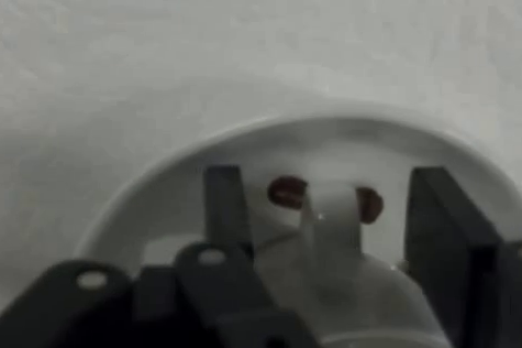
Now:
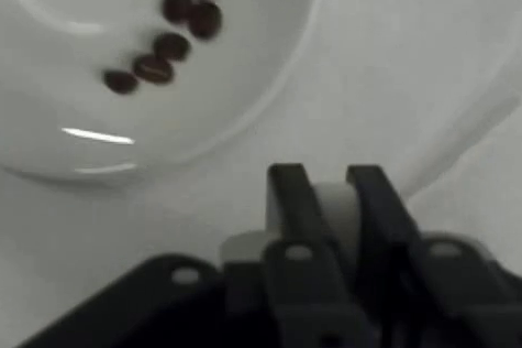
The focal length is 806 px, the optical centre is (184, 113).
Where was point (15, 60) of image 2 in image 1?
out of view
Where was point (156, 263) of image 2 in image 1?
on the gripper
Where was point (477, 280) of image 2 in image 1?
on the gripper
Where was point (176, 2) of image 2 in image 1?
hidden
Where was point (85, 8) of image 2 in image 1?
hidden
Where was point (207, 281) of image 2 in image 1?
on the gripper
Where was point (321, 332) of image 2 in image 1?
on the gripper
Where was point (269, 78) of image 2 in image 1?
out of view
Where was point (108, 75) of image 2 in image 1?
out of view
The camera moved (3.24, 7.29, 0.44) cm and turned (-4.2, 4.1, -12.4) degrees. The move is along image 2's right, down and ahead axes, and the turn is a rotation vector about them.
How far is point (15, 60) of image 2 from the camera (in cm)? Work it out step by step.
In image 1: out of view, so can't triangulate
Estimated depth ~ 22.6 cm
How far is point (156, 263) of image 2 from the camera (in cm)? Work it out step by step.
In image 1: it moves with the camera, so can't triangulate
Estimated depth ~ 12.2 cm
